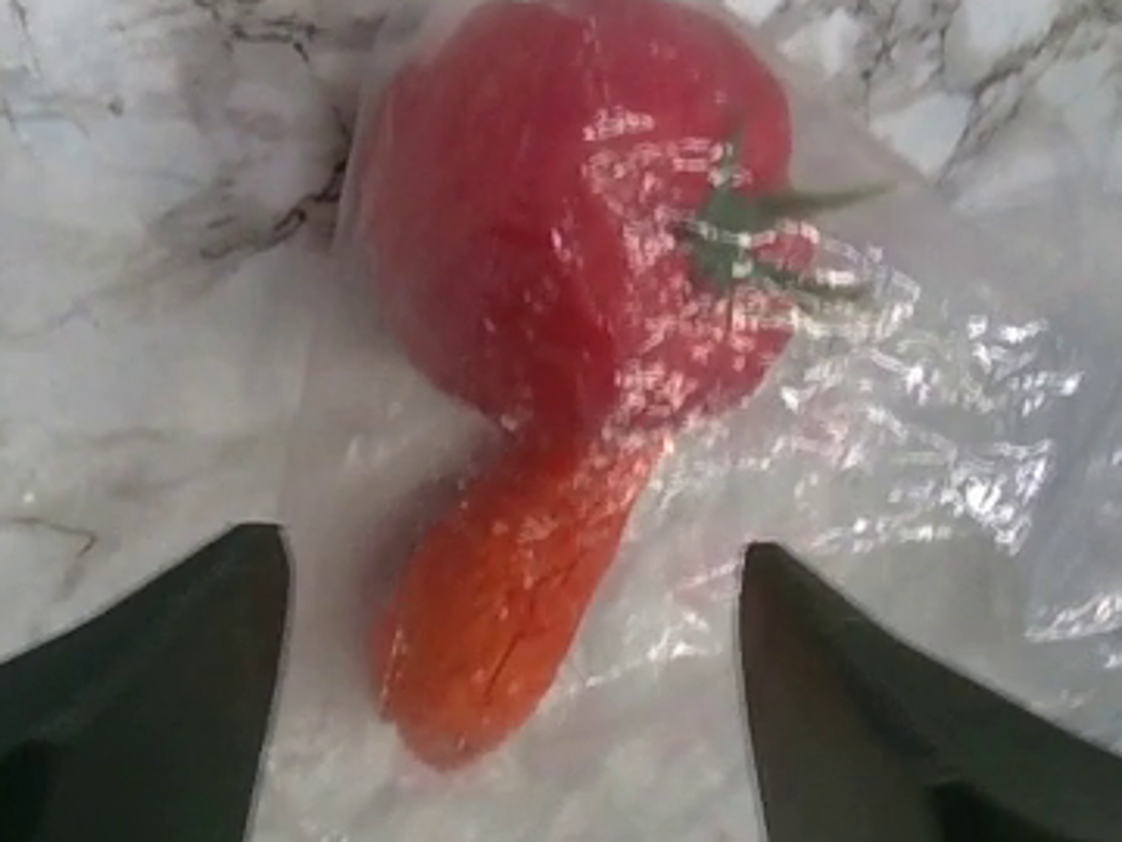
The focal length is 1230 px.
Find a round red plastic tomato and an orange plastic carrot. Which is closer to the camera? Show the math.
Round red plastic tomato: at (578, 238), depth ≈ 18.2 cm
Orange plastic carrot: at (472, 637), depth ≈ 22.5 cm
Comparison: 18.2 < 22.5
Answer: round red plastic tomato
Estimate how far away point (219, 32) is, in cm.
20.0
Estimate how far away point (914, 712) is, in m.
0.090
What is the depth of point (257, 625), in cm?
13.1
